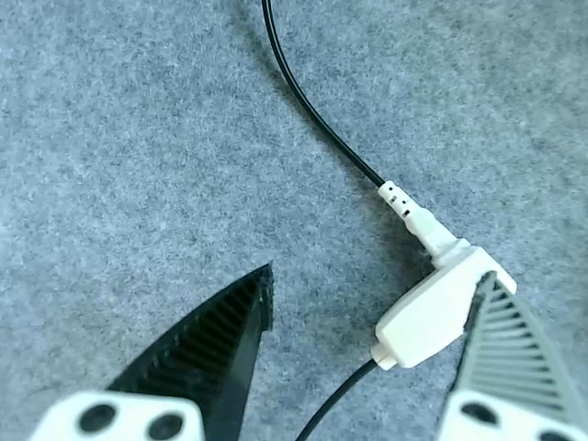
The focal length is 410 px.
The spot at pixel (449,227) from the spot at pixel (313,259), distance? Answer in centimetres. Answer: About 5.5 centimetres.
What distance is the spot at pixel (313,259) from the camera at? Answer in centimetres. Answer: 17.0 centimetres, roughly.
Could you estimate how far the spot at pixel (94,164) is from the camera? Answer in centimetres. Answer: The camera is 17.6 centimetres from the spot at pixel (94,164).
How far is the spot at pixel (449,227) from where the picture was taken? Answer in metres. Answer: Roughly 0.164 metres.
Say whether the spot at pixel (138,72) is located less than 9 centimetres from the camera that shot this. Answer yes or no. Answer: no
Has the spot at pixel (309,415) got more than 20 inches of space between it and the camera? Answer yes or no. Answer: no
